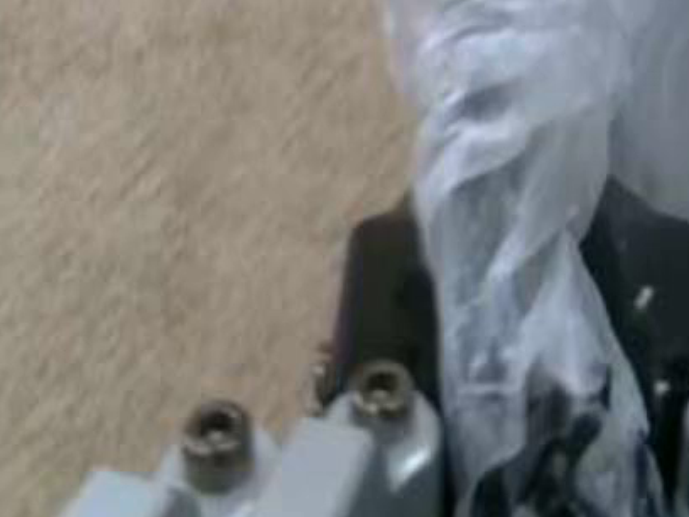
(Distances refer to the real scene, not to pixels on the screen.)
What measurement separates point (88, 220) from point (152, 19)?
0.270 ft

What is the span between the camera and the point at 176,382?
1.193ft

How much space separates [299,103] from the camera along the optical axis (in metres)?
0.382

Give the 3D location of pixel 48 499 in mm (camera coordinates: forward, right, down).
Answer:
(368, -124, 76)

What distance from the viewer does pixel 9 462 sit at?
37.8cm

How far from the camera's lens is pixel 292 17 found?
396 millimetres

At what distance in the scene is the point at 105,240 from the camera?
395mm

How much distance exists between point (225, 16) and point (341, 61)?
6.7 centimetres

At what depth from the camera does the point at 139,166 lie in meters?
0.400

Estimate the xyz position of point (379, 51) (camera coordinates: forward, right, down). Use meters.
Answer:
(0.375, 0.017, -0.071)

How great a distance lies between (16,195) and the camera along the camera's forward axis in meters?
0.418

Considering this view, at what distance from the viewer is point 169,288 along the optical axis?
1.237ft

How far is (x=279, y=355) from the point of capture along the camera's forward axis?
35.2cm

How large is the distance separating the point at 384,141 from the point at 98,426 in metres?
0.154

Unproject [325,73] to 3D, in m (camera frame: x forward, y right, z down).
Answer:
(0.381, -0.007, -0.064)

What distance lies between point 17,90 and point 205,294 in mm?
144
